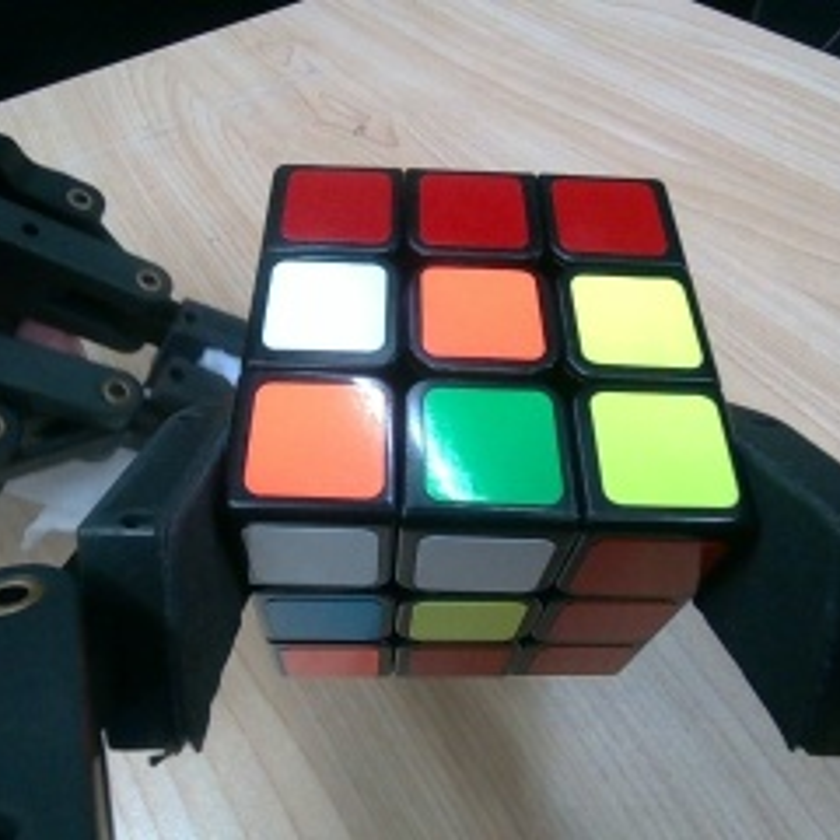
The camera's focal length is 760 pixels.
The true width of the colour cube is 1.9 inches.
